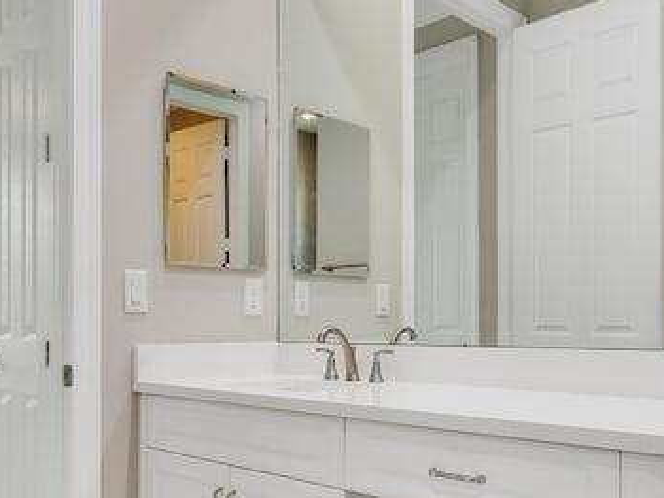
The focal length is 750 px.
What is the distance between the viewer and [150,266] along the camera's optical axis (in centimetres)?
216

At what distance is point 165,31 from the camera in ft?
7.41

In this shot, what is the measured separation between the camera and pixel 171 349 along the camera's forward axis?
2.15m

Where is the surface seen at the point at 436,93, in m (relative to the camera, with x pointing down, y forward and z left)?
(-0.43, 2.12, -0.29)

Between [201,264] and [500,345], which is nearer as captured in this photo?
[500,345]

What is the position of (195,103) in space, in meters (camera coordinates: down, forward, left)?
(-0.42, 2.32, 0.39)

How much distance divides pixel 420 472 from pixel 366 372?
812mm

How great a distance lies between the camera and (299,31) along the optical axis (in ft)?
8.26

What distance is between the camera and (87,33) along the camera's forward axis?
2079 mm

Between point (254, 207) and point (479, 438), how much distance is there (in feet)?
4.48

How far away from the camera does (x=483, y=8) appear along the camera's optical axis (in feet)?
6.57

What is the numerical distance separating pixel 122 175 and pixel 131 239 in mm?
173

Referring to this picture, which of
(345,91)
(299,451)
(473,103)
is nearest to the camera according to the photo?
(299,451)

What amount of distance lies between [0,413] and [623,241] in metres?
2.06

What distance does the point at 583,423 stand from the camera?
1.14 metres

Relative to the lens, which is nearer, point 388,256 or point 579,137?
point 579,137

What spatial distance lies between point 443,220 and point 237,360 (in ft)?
2.56

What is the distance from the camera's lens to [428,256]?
6.82 ft

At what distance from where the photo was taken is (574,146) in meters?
1.75

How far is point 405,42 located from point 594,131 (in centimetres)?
74

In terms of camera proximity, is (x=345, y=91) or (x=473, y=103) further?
(x=345, y=91)

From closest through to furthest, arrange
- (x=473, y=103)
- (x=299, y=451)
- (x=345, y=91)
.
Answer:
(x=299, y=451) < (x=473, y=103) < (x=345, y=91)

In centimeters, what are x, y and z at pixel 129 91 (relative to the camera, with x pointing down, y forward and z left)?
(-42, 216, 54)
